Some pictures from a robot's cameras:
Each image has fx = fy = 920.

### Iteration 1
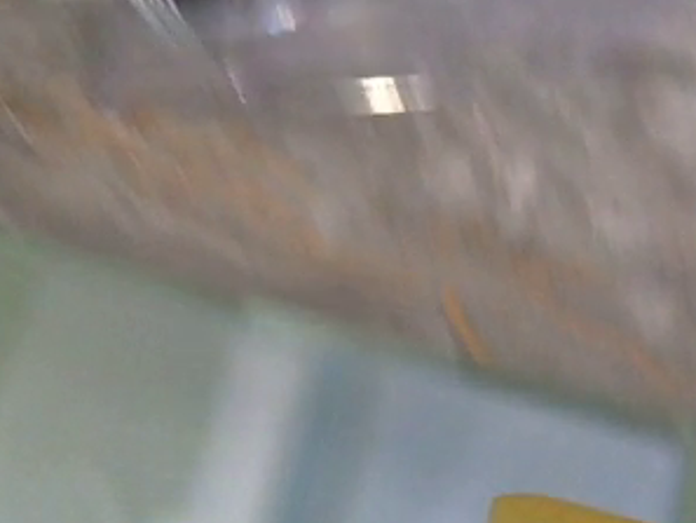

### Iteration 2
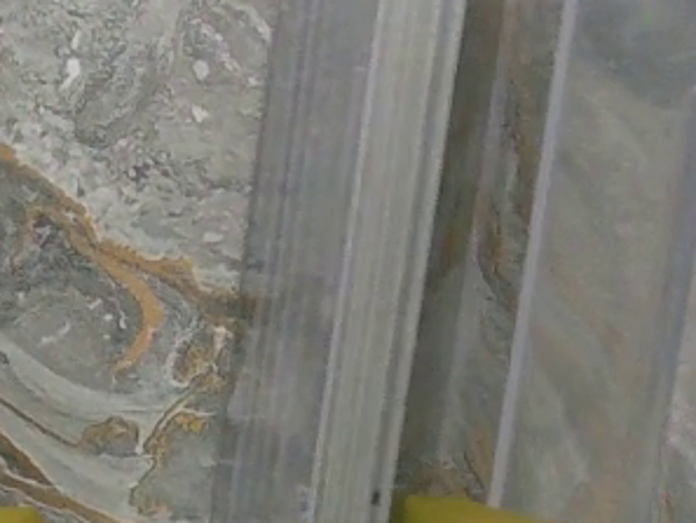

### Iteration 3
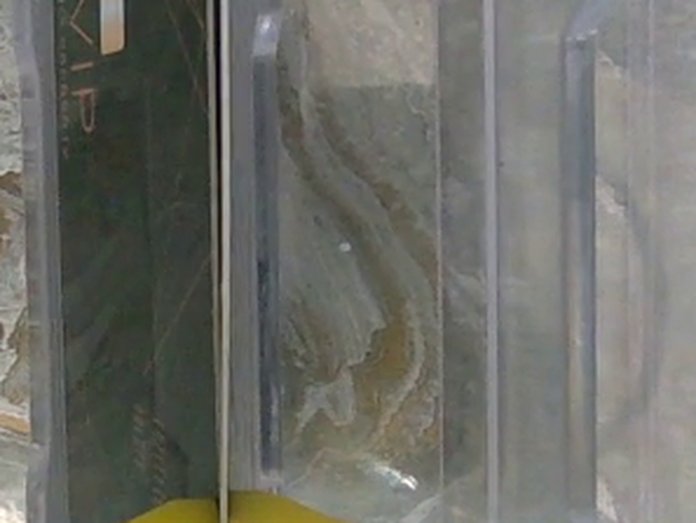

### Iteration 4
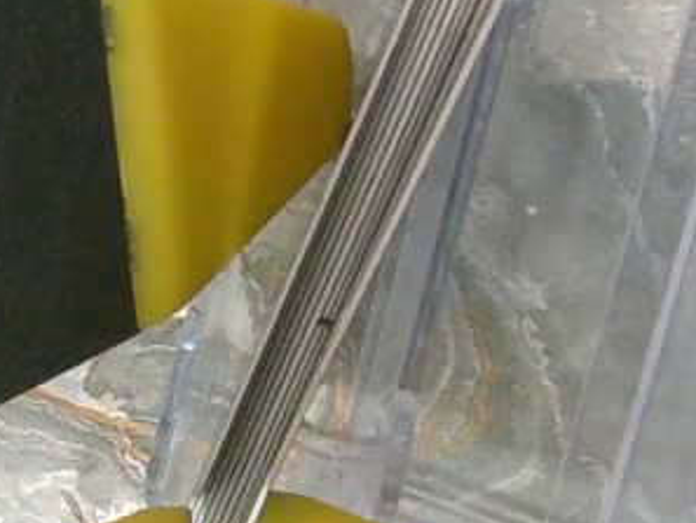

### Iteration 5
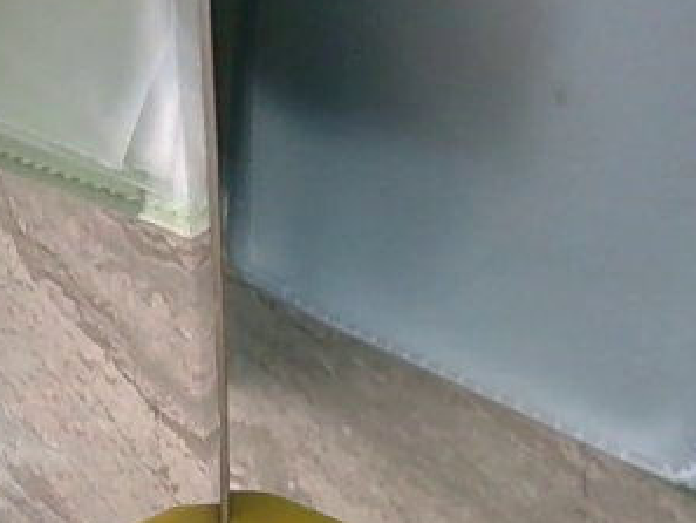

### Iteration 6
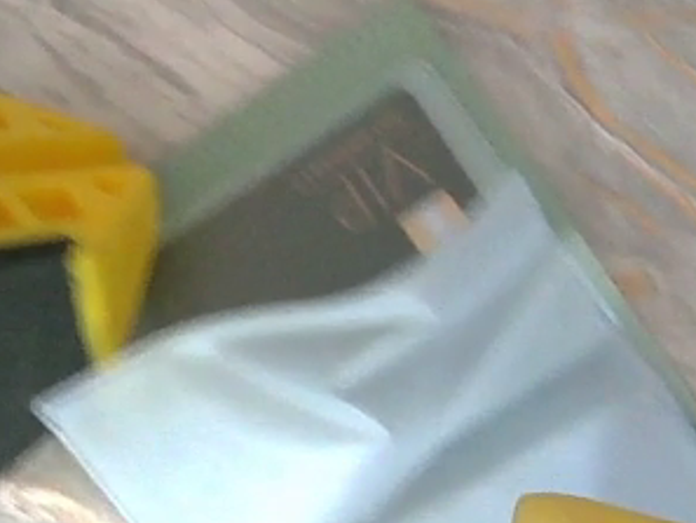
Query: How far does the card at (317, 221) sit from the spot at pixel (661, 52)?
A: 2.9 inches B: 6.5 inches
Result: A: 2.9 inches
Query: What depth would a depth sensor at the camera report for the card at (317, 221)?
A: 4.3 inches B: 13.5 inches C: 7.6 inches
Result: C: 7.6 inches
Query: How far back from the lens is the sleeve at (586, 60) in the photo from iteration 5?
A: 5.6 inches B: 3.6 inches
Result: B: 3.6 inches
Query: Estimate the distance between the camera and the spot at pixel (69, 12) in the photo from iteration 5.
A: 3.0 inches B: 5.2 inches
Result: B: 5.2 inches
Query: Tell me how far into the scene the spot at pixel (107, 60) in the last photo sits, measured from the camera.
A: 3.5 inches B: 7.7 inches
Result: B: 7.7 inches
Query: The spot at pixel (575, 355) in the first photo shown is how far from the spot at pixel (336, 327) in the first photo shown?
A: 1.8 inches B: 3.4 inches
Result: A: 1.8 inches
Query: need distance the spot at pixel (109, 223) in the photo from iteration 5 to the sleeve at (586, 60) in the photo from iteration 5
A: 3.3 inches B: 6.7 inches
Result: A: 3.3 inches
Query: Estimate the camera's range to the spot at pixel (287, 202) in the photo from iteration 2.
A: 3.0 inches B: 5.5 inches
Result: B: 5.5 inches
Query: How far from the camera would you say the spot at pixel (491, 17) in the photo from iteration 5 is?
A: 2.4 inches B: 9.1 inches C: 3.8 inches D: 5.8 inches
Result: C: 3.8 inches
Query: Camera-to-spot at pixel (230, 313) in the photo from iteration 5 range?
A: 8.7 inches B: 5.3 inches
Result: B: 5.3 inches
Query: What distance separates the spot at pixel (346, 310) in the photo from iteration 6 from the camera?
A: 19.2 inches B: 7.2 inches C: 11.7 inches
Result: B: 7.2 inches
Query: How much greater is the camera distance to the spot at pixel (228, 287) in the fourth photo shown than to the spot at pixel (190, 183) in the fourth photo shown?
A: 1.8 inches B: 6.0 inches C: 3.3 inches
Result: C: 3.3 inches
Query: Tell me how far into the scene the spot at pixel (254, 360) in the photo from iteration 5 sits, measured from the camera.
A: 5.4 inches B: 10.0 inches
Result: A: 5.4 inches
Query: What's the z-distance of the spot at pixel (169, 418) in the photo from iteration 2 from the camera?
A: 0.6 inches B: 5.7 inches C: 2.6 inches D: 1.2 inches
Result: B: 5.7 inches
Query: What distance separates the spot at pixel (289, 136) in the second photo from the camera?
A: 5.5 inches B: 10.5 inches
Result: A: 5.5 inches
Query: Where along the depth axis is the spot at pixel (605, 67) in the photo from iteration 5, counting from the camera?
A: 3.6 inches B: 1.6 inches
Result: A: 3.6 inches
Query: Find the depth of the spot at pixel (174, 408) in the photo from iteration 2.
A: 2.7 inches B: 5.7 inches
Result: B: 5.7 inches
